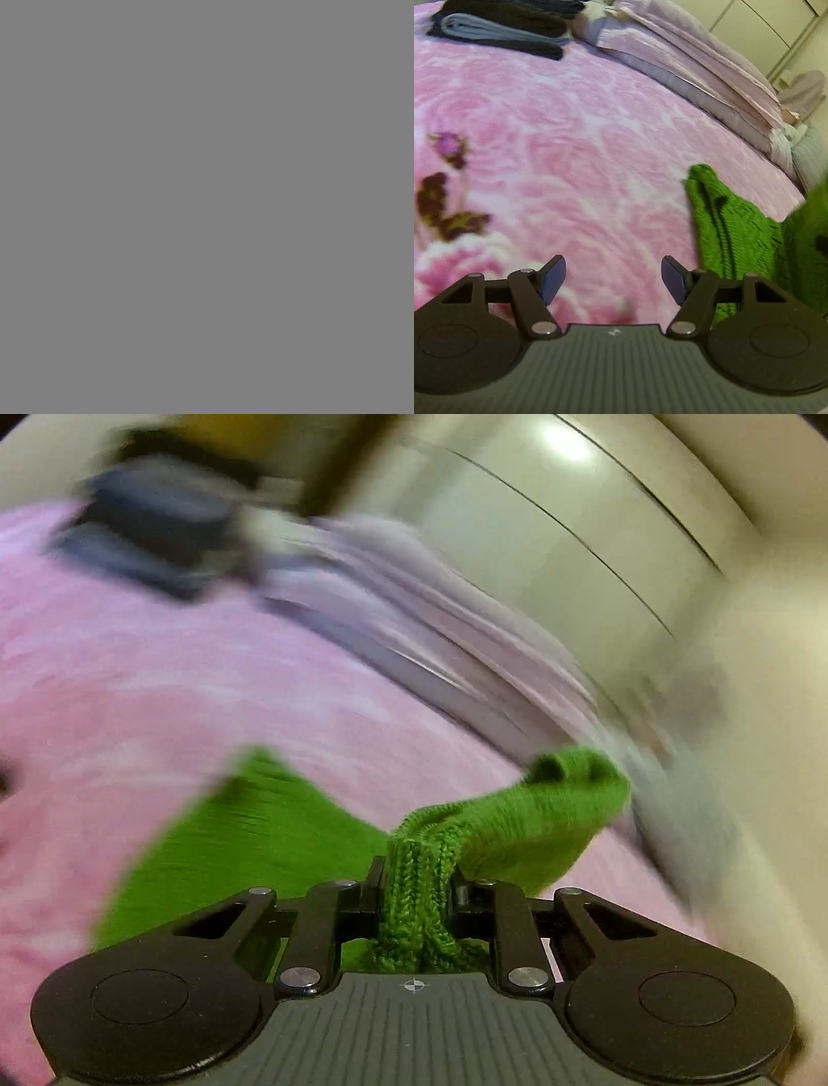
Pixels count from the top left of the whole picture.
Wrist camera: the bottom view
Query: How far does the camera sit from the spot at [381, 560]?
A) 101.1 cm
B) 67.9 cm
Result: B
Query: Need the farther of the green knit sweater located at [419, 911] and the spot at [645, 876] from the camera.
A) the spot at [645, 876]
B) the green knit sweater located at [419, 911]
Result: A
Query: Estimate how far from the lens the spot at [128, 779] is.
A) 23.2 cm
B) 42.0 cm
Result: A
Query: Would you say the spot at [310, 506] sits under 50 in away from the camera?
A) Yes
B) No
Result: B
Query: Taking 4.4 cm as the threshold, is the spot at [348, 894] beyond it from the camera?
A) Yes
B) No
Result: A
